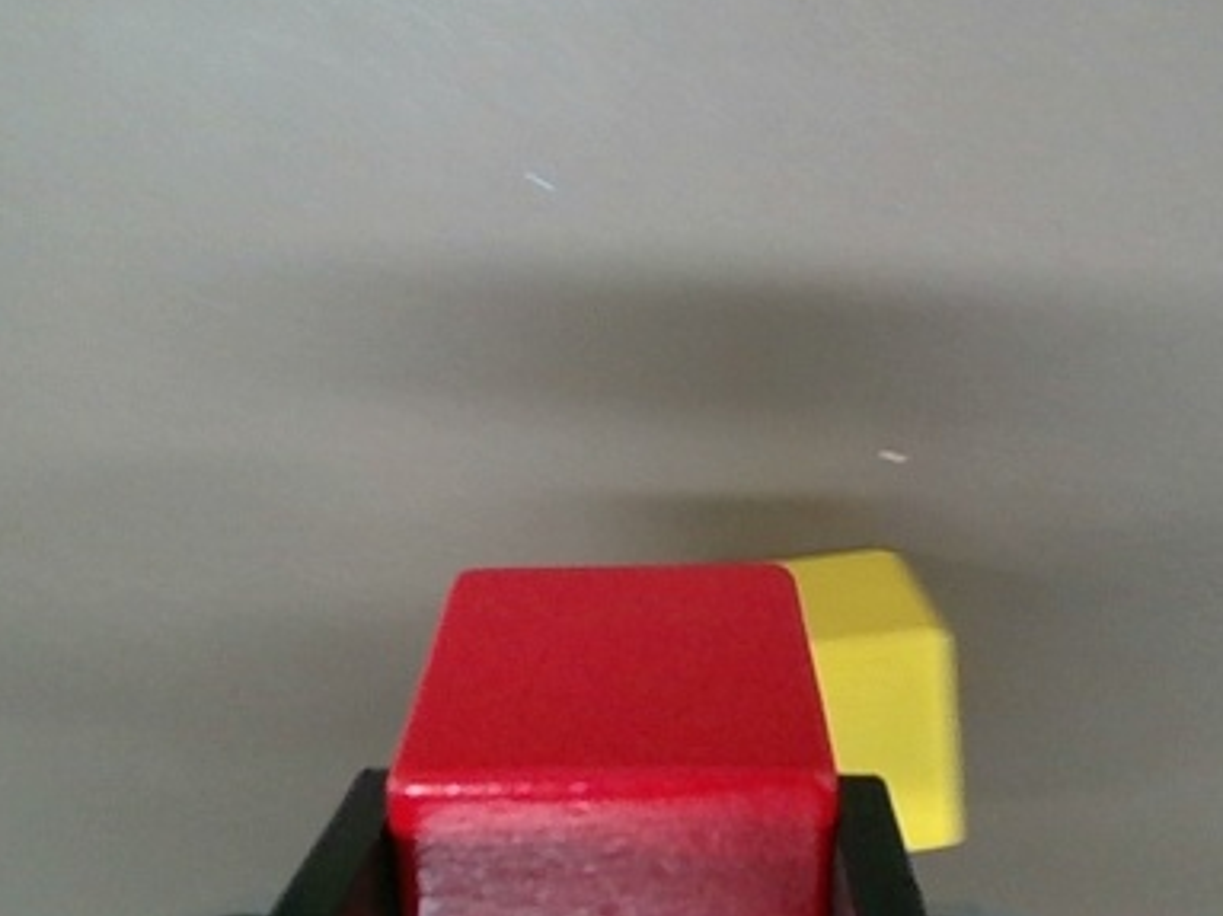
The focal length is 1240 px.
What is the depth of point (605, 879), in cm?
13.8
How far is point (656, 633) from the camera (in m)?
0.165
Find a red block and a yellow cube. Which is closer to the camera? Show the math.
Red block: at (611, 780), depth ≈ 13.7 cm
Yellow cube: at (882, 643), depth ≈ 23.4 cm
Depths: 13.7 < 23.4
Closer: red block
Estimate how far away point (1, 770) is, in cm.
28.6
